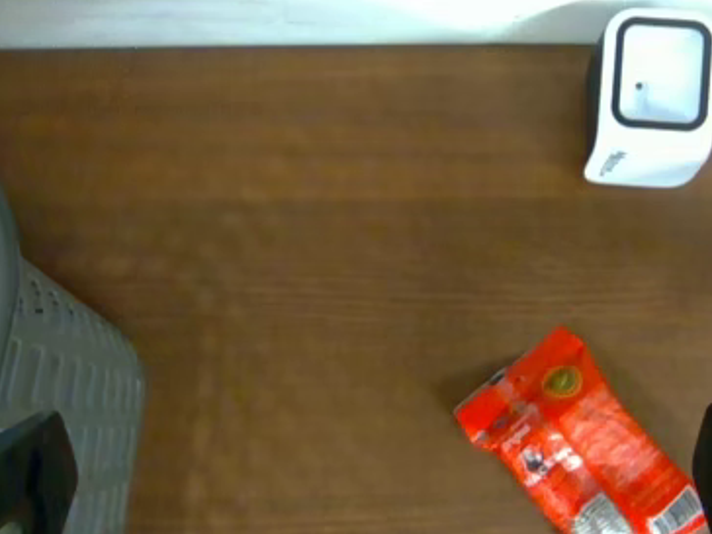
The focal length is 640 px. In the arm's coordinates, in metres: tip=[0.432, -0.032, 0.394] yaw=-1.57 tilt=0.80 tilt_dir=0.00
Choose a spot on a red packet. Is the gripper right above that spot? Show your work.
Red packet: pixel (546, 415)
Spot straight below the gripper: (388, 448)
Gap right in the picture ≈ 0.113 m
Gap up in the picture ≈ 0.022 m
Picture right, in the arm's axes = (cos(yaw), sin(yaw)) = (cos(-1.57), sin(-1.57)) = (0.001, -1.000)
Picture up, in the arm's axes = (-sin(yaw), cos(yaw)) = (1.000, 0.001)
Move = gap right × picture right + gap up × picture up = 0.113 × (0.001, -1.000) + 0.022 × (1.000, 0.001) = (0.022, -0.113) m
New position = tip + move = (0.432, -0.032) + (0.022, -0.113) = (0.454, -0.145) m
Distance to move = √(0.022² + (-0.113)²) = 0.115 m
Lined up (within 0.02 m)? 0.115 ≥ 0.02, so no
